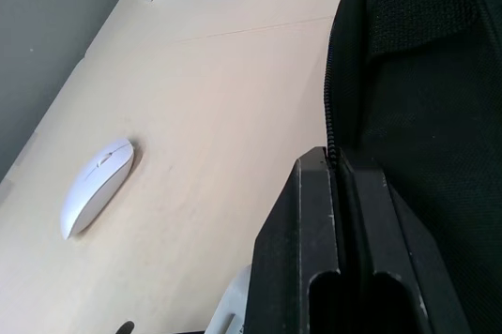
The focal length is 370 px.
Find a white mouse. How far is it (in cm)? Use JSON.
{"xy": [99, 179], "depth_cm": 32.9}
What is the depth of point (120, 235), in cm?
28.3
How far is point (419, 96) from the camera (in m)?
0.110
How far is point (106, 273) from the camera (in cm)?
26.8
